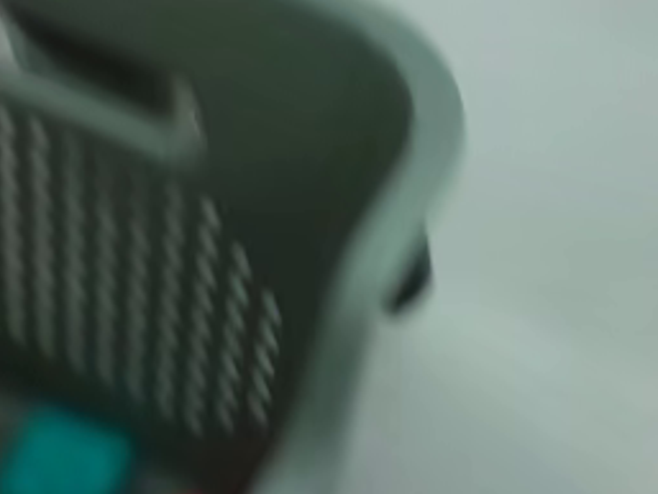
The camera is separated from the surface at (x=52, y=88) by 38.0 cm.
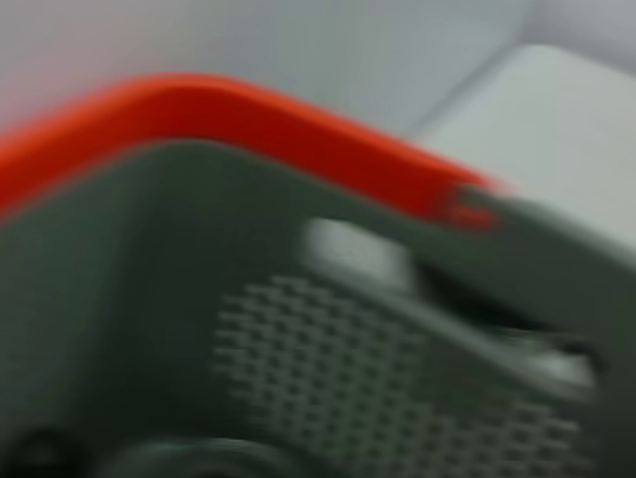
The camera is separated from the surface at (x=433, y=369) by 41.1 cm.
